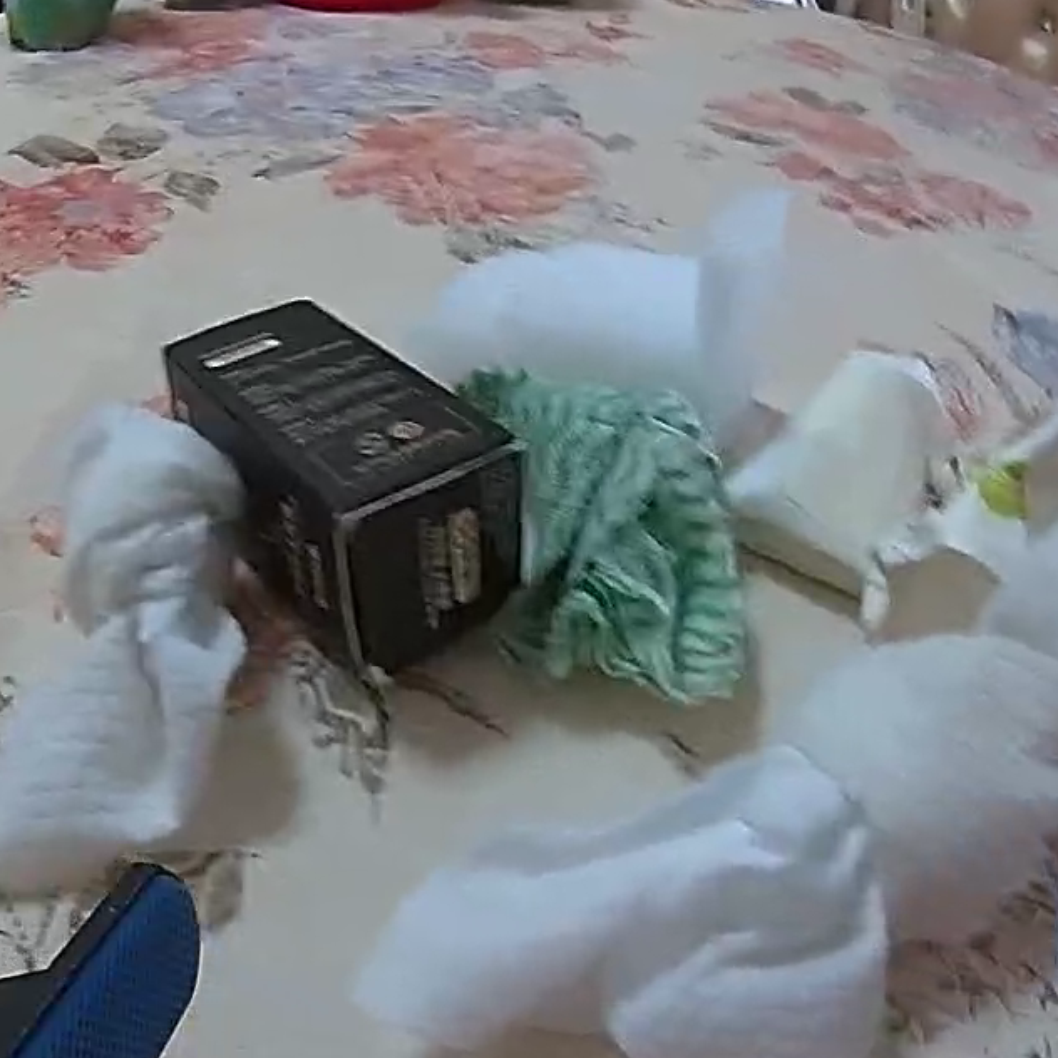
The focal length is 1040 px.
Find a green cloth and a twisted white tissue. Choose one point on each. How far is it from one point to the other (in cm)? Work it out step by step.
Green cloth: at (626, 531), depth ≈ 19.5 cm
Twisted white tissue: at (792, 864), depth ≈ 13.9 cm
Difference in the image plane ≈ 5.4 cm
Depth difference = 19.5 − 13.9 = 5.6 cm
Distance = √(difference in the image plane² + depth difference²) = √(5.4² + 5.6²) = 7.8 cm
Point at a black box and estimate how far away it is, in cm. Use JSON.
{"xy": [347, 469], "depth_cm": 17.2}
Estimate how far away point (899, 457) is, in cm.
23.8
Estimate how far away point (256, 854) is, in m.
0.16
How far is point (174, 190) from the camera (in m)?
0.36
